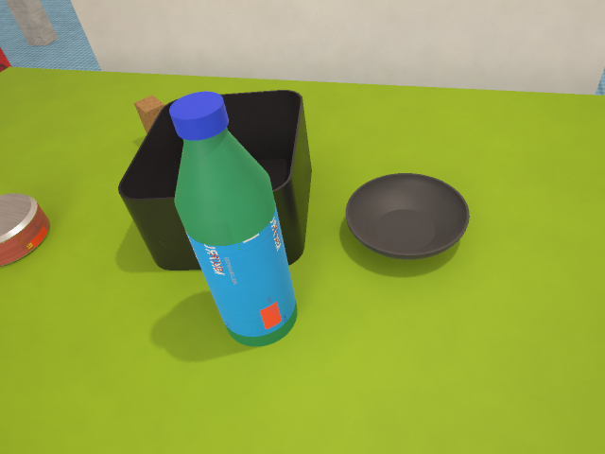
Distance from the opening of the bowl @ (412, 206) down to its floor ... 1.0 inches
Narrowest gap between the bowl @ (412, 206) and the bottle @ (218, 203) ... 2.8 inches
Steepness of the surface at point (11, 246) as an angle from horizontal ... 90°
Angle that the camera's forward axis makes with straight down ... 46°
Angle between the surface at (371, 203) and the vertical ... 55°
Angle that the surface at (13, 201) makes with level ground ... 0°
